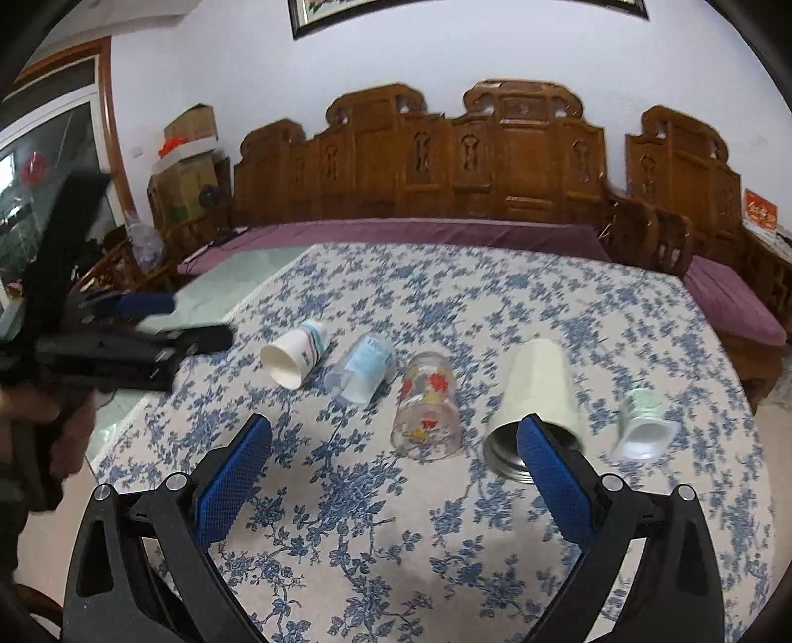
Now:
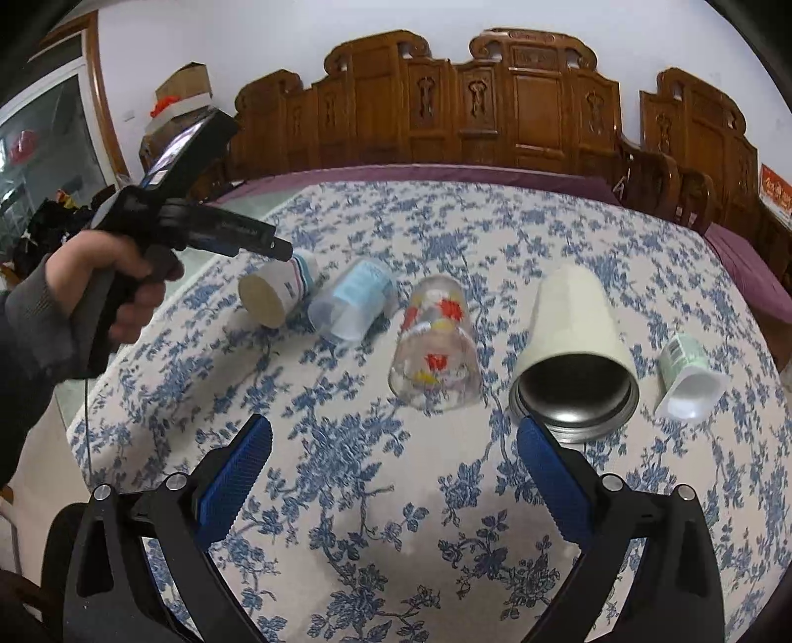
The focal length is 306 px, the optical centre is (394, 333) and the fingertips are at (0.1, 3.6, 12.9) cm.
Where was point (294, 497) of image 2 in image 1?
[317, 527]
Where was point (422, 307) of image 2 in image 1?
[416, 380]
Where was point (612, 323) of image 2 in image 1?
[565, 392]
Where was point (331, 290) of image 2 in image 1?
[342, 364]
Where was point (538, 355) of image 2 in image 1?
[504, 420]
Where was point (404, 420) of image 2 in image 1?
[403, 468]
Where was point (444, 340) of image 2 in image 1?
[433, 407]
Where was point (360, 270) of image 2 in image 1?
[365, 346]
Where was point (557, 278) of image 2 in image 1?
[526, 352]
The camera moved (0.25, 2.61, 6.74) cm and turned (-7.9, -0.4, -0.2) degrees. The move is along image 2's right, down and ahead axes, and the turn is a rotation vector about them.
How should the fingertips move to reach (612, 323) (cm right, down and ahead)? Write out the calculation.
Match in image 1: (565, 392)
Lens distortion: too large to triangulate
Estimated depth ≈ 16.8 cm
Right of the camera ≈ 14.7 cm
Down from the camera ≈ -0.7 cm
From the fingertips = (right, down, depth) − fingertips = (14.7, -0.7, 16.8) − (0.1, 3.6, 12.9) = (14.6, -4.3, 3.9) cm
Between the fingers? no
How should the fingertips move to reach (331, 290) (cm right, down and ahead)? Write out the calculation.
Match in image 1: (342, 364)
Lens distortion: small
With the camera's turn undone = (342, 364) rotated by (7.9, 0.4, 0.2) degrees = (344, 322)
Shift in y = 322 − 290 = 32 px
Pixels from centre = 322 − 333 = -11 px
Depth = (focal length × move down − pixels from centre × move ahead) ÷ shift = (306 × 2.61 − (-11) × 6.74) ÷ 32 = (798.66 − (-74.14)) ÷ 32 = 872.8 ÷ 32 = 27.3 cm
Right of the camera ≈ -5.8 cm
Down from the camera ≈ -3.9 cm
From the fingertips = (right, down, depth) − fingertips = (-5.8, -3.9, 27.3) − (0.1, 3.6, 12.9) = (-5.9, -7.5, 14.4) cm
Between the fingers? no
